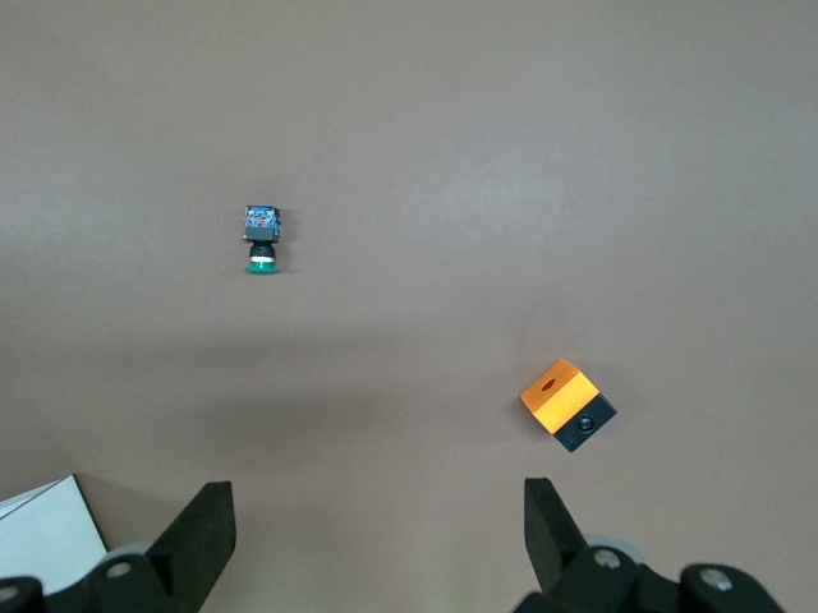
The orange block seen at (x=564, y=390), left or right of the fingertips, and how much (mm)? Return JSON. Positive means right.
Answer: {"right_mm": 185}
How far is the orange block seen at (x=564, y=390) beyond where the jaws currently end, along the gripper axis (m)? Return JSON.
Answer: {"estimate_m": 0.383}
